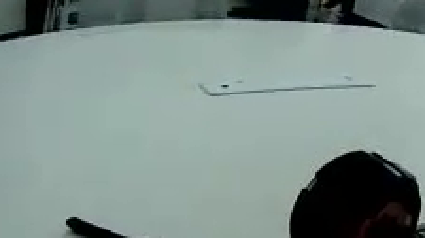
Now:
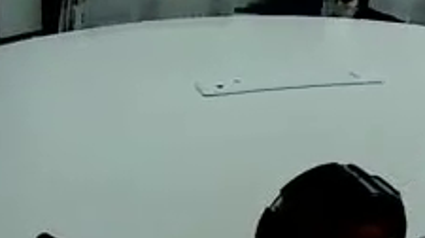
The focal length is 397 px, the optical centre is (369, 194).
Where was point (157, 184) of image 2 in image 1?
[176, 174]
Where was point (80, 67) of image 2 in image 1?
[81, 64]
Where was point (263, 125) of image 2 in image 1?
[269, 123]
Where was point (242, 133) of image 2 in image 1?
[251, 129]
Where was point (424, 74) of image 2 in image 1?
[413, 78]
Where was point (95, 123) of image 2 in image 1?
[105, 118]
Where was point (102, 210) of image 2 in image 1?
[125, 198]
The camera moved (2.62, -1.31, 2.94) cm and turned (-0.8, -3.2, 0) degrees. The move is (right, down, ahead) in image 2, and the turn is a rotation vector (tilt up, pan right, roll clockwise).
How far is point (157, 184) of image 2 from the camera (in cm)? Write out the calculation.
Same point in image 1: (176, 174)
Lens distortion: too large to triangulate
Depth ≈ 30.1 cm
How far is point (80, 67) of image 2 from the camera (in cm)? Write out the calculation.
Same point in image 1: (81, 64)
Lens distortion: too large to triangulate
Depth ≈ 51.3 cm
